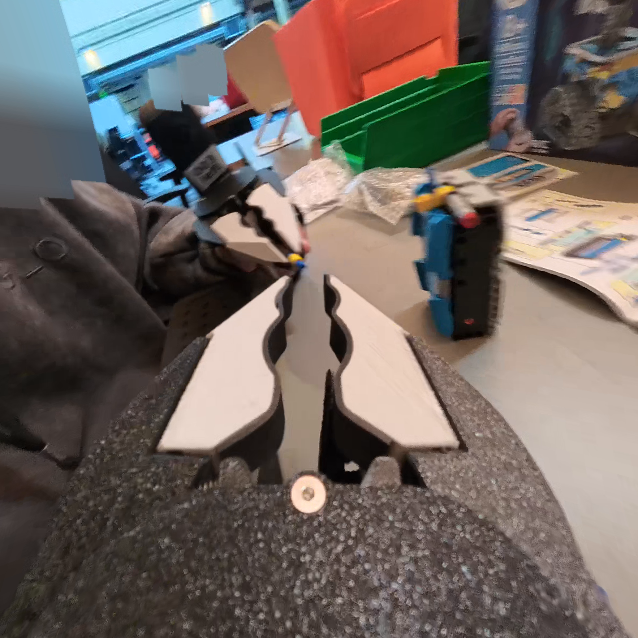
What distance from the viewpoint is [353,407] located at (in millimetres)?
73

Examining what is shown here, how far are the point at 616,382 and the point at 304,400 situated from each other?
0.202 m

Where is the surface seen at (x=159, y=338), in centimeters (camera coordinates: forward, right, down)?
(34.2, -18.9, 2.3)

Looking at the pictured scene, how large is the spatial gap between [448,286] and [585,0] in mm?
362

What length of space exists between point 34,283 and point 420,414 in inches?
12.23

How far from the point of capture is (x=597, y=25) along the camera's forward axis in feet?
0.957

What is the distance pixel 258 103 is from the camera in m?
1.088

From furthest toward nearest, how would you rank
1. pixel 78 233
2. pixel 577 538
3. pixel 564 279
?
pixel 78 233 → pixel 564 279 → pixel 577 538

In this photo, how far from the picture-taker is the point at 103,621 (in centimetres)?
3.9

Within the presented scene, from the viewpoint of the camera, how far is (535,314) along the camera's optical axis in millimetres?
233

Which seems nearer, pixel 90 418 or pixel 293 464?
pixel 293 464

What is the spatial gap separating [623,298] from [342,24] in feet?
2.054

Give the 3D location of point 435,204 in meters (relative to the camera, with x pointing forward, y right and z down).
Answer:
(0.184, 0.074, -0.073)

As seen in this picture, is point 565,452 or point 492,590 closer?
point 492,590

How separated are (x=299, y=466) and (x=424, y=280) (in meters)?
0.179

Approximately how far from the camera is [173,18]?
13.819 feet

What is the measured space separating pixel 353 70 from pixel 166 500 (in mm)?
736

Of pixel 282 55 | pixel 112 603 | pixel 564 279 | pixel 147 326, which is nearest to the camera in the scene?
pixel 112 603

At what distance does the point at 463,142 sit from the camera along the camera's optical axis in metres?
0.501

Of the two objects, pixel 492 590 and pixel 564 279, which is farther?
pixel 564 279

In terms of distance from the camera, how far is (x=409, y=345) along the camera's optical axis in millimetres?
91

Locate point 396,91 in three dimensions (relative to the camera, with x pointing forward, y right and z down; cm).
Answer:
(58.7, 15.9, -47.2)

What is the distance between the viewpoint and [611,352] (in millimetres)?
196
